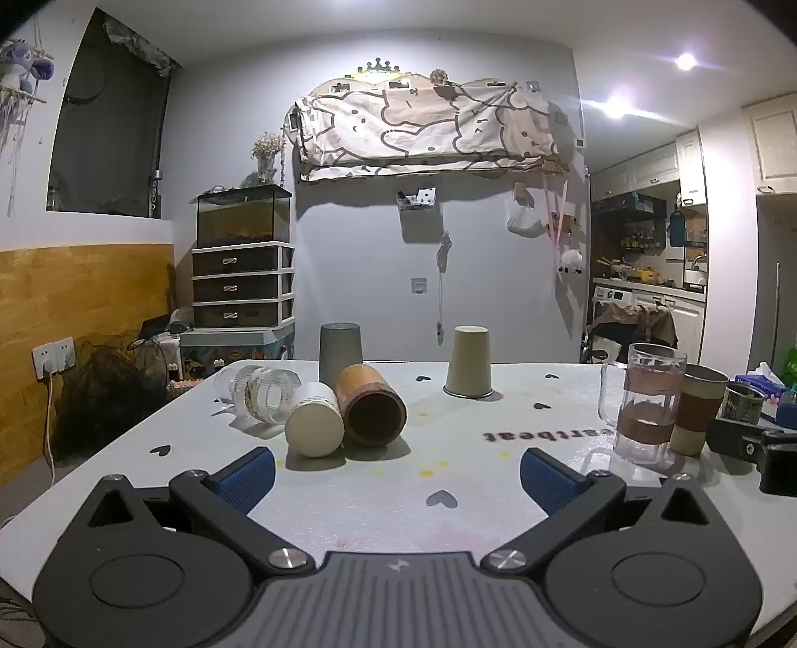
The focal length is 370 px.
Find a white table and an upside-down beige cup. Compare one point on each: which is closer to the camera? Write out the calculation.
White table: at (389, 504), depth ≈ 32.0 cm
Upside-down beige cup: at (468, 361), depth ≈ 58.0 cm
Compare the depths: 32.0 < 58.0
Answer: white table
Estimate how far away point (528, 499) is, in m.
0.32
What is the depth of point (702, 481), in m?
0.30
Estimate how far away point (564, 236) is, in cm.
123.4
